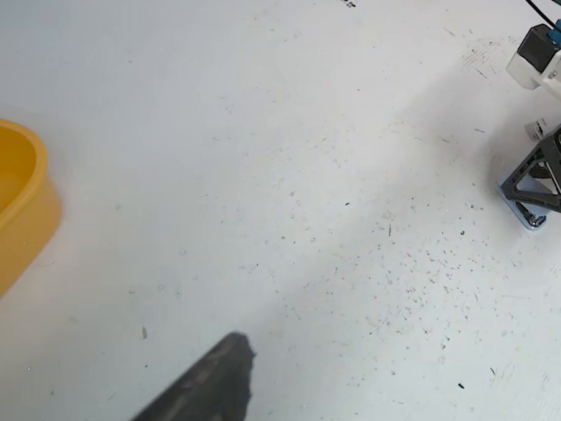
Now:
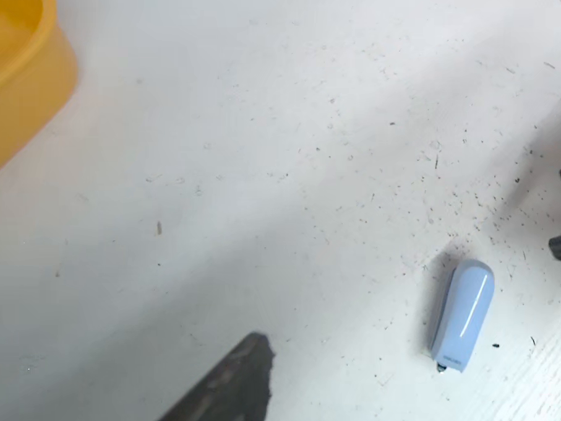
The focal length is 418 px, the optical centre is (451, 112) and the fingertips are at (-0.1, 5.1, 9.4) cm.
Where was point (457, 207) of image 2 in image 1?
[412, 265]
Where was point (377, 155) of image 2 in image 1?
[336, 233]
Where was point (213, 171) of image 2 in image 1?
[190, 274]
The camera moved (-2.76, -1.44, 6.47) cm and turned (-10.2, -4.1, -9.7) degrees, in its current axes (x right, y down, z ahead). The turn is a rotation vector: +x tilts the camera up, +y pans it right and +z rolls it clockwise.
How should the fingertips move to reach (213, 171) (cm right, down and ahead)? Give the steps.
Match in image 1: (190, 274)
Lens distortion: small, but non-square pixels can throw off triangulation
Depth by eye ≈ 28.7 cm
Right of the camera ≈ -16.4 cm
Down from the camera ≈ 3.8 cm
From the fingertips = (right, down, depth) − fingertips = (-16.4, 3.8, 28.7) − (-0.1, 5.1, 9.4) = (-16.3, -1.3, 19.3) cm
If I closed now, would that point be between the fingertips? no
